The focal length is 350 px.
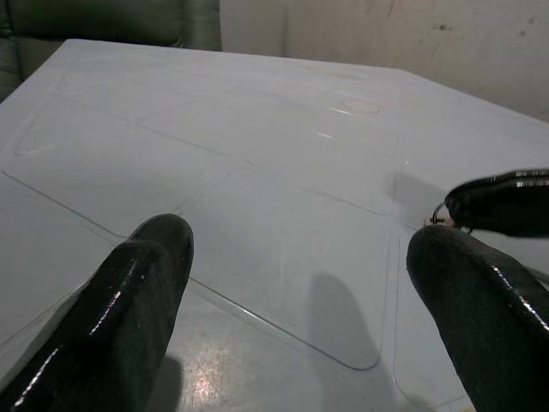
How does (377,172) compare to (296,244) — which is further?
(377,172)

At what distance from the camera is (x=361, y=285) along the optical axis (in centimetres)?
15.4

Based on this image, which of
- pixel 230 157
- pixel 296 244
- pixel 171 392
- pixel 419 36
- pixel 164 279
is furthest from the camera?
pixel 419 36

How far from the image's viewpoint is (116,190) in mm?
194

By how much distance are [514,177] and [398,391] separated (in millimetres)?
122

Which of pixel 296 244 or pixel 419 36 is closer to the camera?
pixel 296 244

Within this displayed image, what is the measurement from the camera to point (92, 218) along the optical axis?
16.8cm

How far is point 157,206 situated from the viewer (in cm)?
18.6

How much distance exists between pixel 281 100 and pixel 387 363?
36.7cm

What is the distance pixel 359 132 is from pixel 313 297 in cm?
25.6

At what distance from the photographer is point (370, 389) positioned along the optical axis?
11.1 cm

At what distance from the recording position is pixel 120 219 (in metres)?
0.171

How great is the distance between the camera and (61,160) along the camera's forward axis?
21.6 cm

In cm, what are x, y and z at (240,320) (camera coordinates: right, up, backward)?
(-1.4, -4.1, -12.8)

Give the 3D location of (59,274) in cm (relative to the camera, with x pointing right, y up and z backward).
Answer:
(-8.5, -2.6, -13.4)

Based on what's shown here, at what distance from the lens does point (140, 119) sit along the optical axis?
12.03 inches

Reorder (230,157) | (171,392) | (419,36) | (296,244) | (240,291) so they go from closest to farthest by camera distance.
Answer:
1. (171,392)
2. (240,291)
3. (296,244)
4. (230,157)
5. (419,36)

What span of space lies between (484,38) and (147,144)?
93.0 centimetres

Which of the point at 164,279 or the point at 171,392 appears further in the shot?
the point at 171,392

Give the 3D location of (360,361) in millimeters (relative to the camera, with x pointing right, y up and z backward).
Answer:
(28, -53, -120)

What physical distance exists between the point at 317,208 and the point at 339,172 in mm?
61

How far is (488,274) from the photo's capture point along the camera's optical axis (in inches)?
2.77

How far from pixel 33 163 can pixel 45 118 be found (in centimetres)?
9.0
